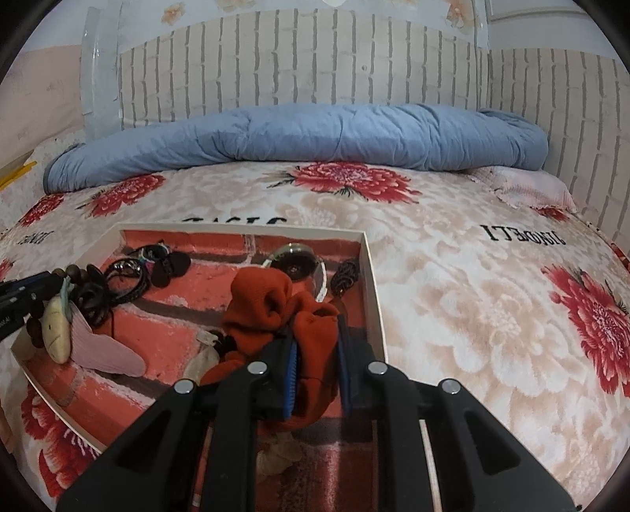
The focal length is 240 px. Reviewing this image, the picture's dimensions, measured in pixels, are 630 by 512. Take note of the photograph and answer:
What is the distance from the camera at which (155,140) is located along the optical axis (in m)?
0.538

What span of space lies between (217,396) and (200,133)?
670 millimetres

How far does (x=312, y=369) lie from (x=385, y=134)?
2.001 ft

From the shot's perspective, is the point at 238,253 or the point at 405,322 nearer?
the point at 405,322

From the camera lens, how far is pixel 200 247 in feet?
0.848

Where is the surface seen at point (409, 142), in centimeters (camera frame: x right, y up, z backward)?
(24.2, 30.0, -54.4)

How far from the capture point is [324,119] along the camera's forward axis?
1.879 ft

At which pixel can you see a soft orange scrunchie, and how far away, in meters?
(272,311), 0.119 meters

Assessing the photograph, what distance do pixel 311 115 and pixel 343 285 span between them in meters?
0.570

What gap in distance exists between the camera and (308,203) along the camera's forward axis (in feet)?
1.165

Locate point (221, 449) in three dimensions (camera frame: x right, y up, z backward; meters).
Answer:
(-0.023, -0.046, -0.042)

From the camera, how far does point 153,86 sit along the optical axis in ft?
2.352

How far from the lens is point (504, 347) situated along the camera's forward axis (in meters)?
0.150

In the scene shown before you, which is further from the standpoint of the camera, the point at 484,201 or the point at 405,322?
the point at 484,201

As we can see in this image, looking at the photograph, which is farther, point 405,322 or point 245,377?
point 405,322

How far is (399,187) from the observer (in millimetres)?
455

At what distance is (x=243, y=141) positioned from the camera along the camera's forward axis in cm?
55.1

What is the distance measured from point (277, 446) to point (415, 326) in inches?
5.33
